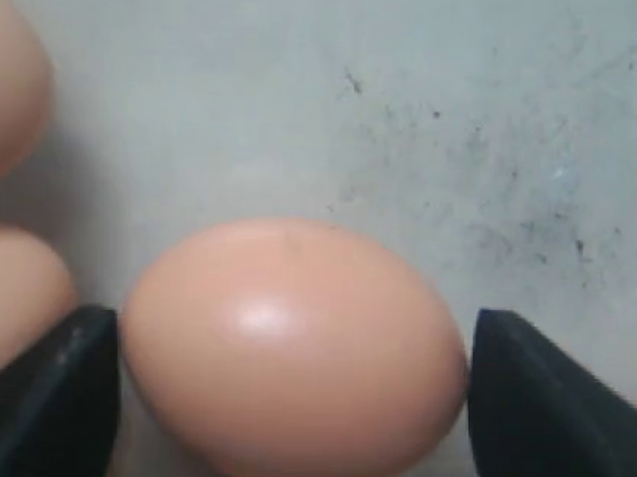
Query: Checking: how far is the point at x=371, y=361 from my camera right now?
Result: Approximately 10.7 cm.
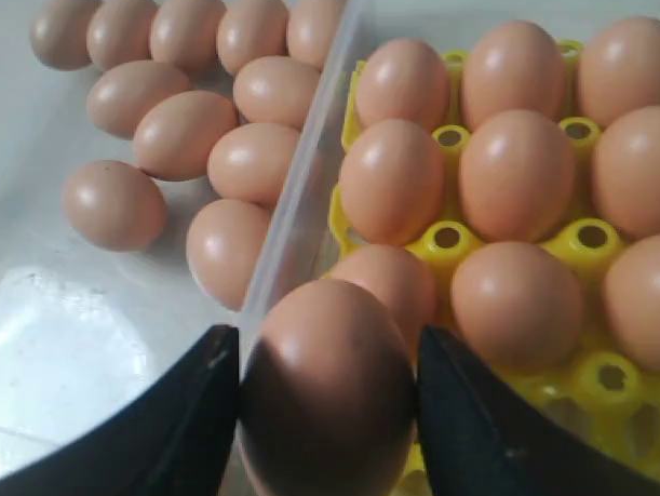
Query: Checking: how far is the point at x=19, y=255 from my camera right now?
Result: Approximately 30.0 cm.
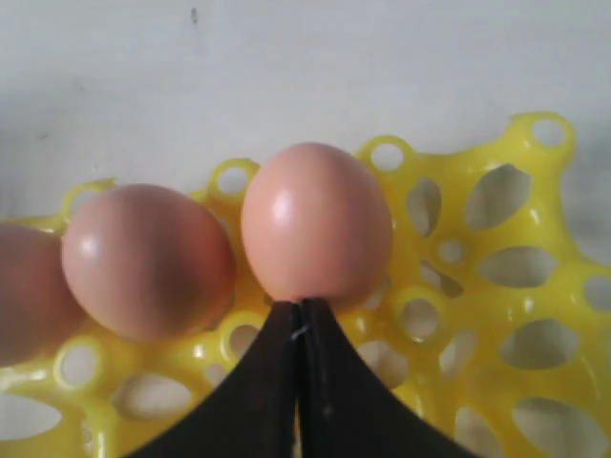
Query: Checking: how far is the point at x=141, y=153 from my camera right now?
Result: Approximately 19.7 cm.
